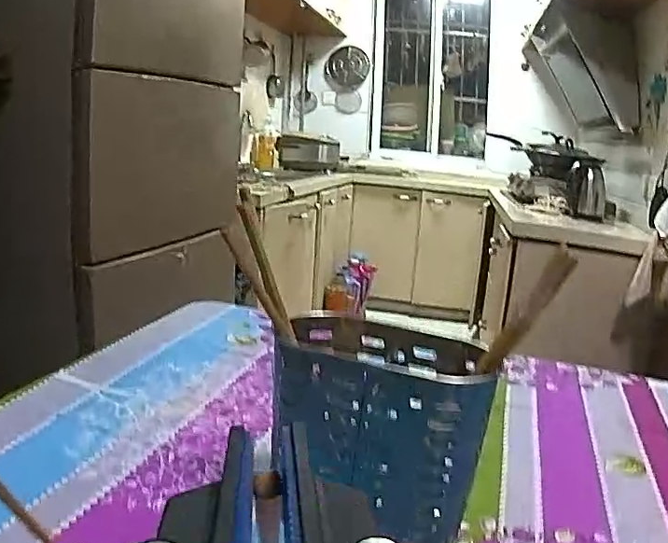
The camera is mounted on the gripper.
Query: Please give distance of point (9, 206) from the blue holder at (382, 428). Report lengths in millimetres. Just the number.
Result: 940
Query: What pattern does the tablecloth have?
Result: Colourful stripes with floral designs
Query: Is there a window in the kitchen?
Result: Yes, there is a window on the back wall.
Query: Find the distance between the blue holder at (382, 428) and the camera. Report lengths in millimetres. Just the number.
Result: 346
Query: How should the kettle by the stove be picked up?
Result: By its handle, keeping it upright
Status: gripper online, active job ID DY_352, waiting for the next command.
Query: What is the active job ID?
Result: DY_352
